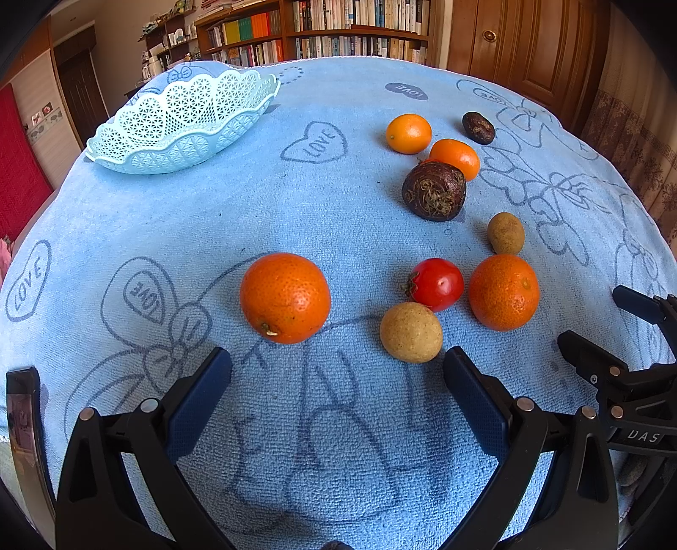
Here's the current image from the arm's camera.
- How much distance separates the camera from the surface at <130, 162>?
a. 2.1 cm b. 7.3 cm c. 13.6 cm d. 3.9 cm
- c. 13.6 cm
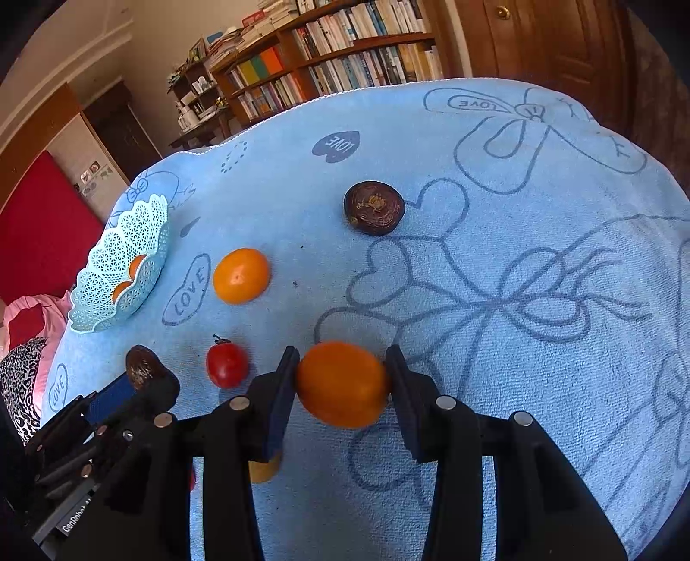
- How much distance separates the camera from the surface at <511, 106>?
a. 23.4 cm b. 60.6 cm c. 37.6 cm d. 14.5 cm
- a. 23.4 cm
